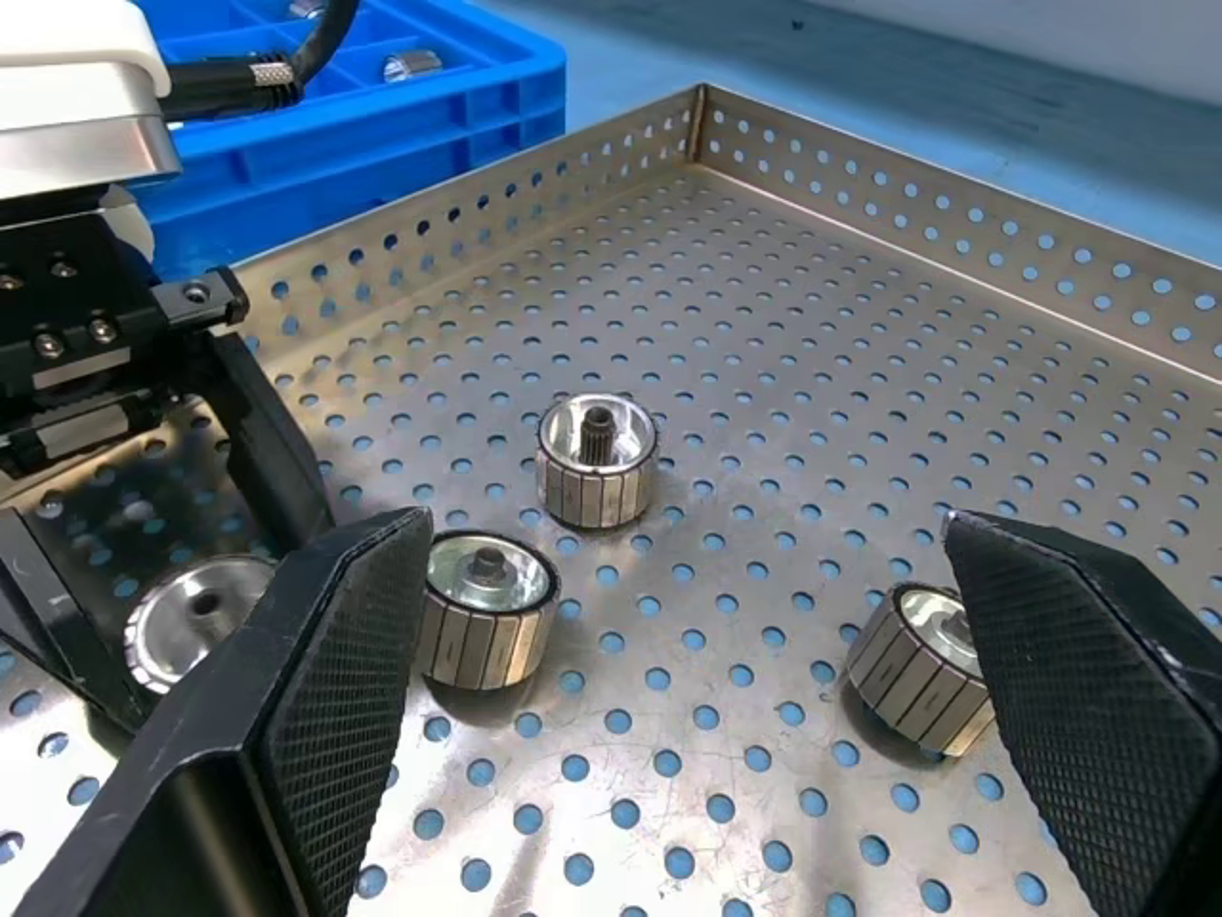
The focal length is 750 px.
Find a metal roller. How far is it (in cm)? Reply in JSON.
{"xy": [493, 591], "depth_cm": 17.0}
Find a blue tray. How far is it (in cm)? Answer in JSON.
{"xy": [264, 180], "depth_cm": 26.5}
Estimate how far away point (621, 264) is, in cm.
31.6
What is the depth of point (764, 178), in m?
0.366
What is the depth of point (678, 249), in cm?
32.7
